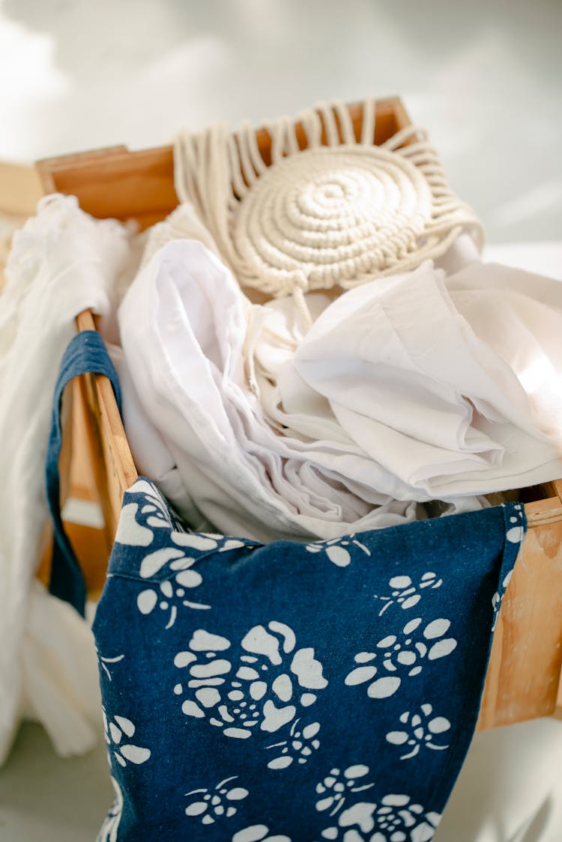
Looking at this picture, how long is the cream woven disc? Use centimetres. Roughly is fine.
16 cm

how far apart the blue fabric handle at pixel [62, 547] and the cream woven disc at pixel [330, 219]
Use centimetres. Roughly is fine.
33 cm

